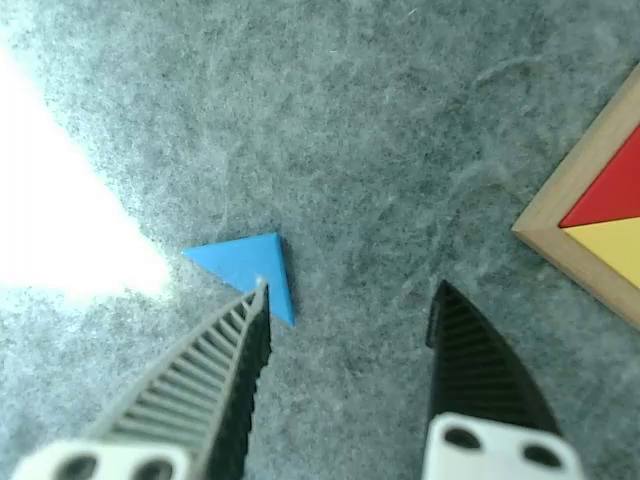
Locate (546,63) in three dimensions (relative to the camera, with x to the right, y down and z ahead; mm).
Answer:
(78, -57, 150)

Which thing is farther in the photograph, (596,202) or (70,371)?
(70,371)

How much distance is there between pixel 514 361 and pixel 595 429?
10.4 centimetres

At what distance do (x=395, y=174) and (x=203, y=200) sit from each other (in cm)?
6.9

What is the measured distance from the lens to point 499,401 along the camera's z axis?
0.274 feet

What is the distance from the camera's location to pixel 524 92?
15.2 cm

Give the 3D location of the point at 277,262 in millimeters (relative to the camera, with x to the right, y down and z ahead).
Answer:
(-11, 9, 158)

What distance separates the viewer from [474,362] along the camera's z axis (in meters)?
0.095

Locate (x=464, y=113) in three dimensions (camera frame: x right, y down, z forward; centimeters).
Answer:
(5.3, -4.2, 15.4)

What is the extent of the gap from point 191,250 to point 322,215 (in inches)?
1.91

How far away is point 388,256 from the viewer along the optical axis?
0.520 ft

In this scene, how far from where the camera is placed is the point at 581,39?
0.486 feet

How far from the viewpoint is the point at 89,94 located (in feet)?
0.548

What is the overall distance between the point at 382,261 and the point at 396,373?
4.0cm

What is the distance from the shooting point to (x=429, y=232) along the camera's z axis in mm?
157

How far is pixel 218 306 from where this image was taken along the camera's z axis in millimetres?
170

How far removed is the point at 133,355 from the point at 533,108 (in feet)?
0.553

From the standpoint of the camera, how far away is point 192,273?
6.61 inches

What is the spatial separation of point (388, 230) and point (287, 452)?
0.091m
